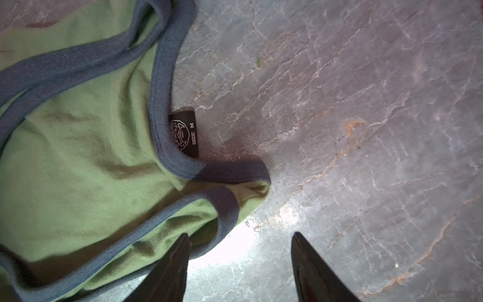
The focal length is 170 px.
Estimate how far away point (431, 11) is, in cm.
15.0
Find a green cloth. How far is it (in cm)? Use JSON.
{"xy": [96, 184], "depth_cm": 15.4}
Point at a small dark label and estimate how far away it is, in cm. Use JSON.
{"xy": [183, 132], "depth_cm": 15.3}
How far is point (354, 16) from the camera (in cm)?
15.0
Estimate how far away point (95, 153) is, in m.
0.152
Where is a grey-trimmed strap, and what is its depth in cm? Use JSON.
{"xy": [227, 196], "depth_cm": 13.2}
